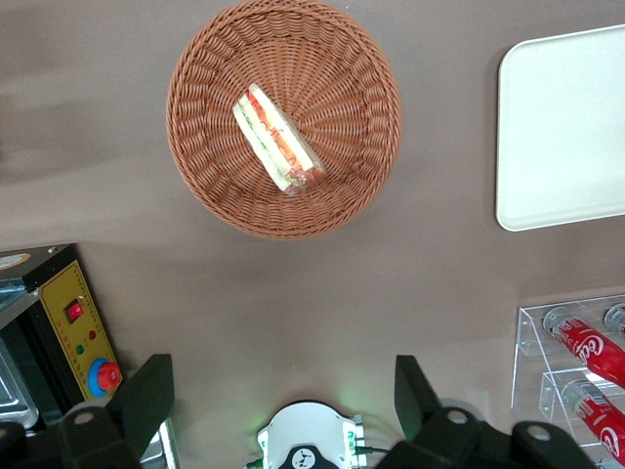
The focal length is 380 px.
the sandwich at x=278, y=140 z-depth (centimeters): 43.4
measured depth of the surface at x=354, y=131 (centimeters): 51.4
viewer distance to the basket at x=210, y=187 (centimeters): 51.1
